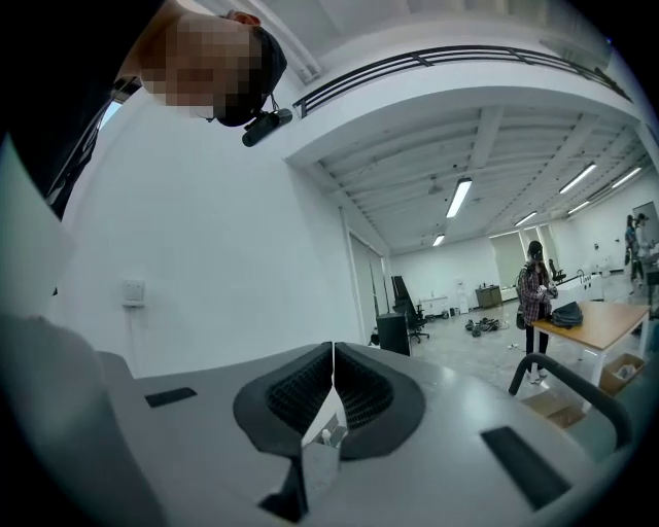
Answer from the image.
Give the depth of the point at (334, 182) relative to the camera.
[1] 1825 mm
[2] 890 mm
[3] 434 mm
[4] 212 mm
1
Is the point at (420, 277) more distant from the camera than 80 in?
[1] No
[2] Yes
2
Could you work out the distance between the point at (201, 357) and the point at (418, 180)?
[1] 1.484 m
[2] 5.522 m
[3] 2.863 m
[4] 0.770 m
3
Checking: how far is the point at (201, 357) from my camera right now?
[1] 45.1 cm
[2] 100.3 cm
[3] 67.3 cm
1
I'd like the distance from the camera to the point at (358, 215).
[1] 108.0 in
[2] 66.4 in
1
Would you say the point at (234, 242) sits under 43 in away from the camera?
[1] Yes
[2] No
1
